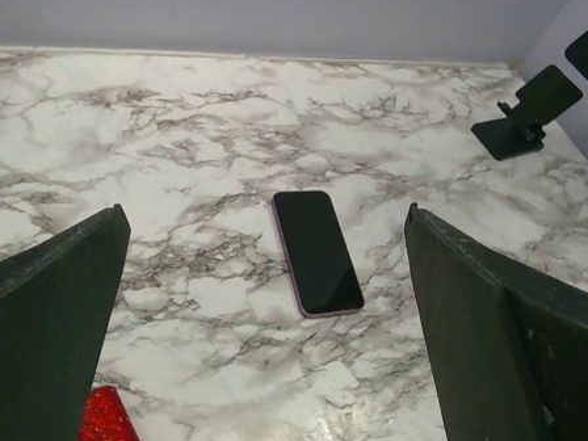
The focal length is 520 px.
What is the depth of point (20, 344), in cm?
9.1
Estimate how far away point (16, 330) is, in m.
0.090
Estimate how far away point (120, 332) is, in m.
0.440
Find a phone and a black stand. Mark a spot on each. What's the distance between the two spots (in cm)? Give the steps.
Phone: pixel (323, 274), depth ≈ 53.1 cm
Black stand: pixel (517, 134), depth ≈ 79.5 cm
Difference across the image ≈ 35.7 cm
Depth difference = 79.5 − 53.1 = 26.4 cm
Distance = √(difference across the image² + depth difference²) = √(35.7² + 26.4²) = 44.4 cm
